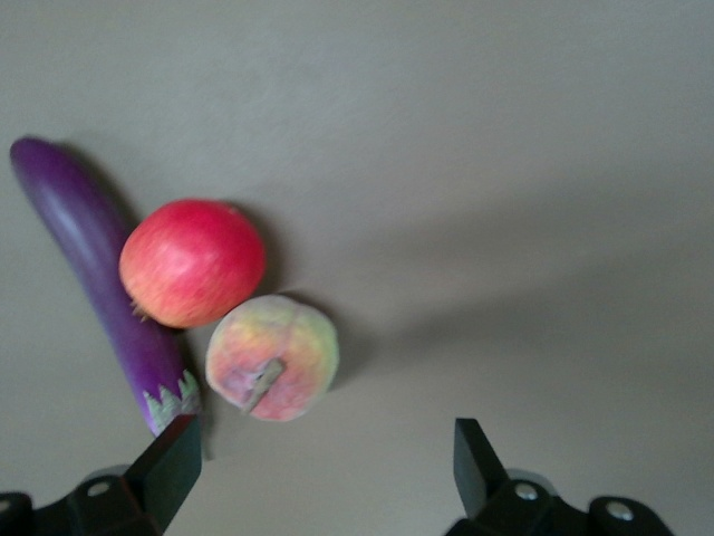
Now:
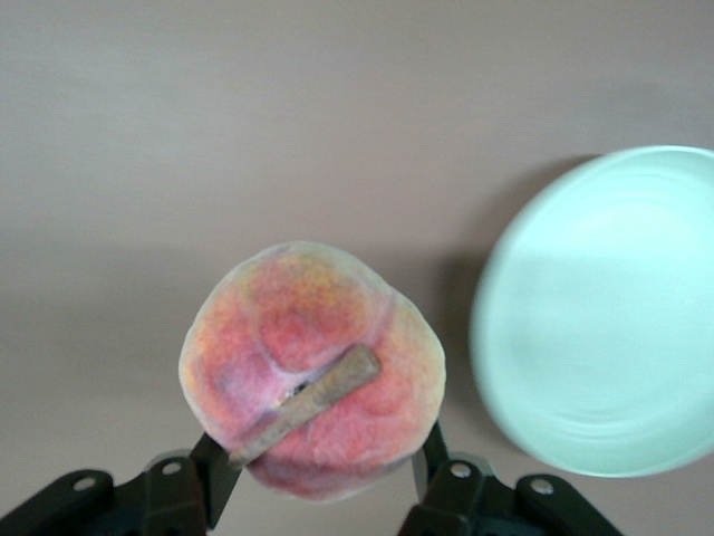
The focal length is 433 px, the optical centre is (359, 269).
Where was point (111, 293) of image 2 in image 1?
[488, 100]
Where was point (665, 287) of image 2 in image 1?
out of view
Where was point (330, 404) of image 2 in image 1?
moved
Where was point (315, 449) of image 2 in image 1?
moved
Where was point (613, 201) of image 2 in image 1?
out of view
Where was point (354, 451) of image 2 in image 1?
moved
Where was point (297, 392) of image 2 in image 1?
moved
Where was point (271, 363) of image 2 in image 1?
moved
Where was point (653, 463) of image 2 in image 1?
out of view
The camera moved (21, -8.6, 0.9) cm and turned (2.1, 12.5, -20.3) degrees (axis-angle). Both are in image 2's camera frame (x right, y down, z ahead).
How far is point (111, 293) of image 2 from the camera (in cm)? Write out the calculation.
In image 1: (488, 100)
Lens distortion: small
Without the rotation = (488, 100) rotated by (-2.1, -12.5, 20.3) degrees = (435, 161)
Shift in x = 435 − 111 = 324 px
Pixels from centre = 435 − 359 = 76 px
Depth = (focal length × move right − pixels from centre × move ahead) / shift = (433 × 21 − 76 × 0.9) / 324 = (9093 − 68.4) / 324 = 9024.6 / 324 = 27.9 cm
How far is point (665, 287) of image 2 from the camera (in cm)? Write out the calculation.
In image 1: out of view, so can't triangulate
Depth by eye ≈ 30.2 cm
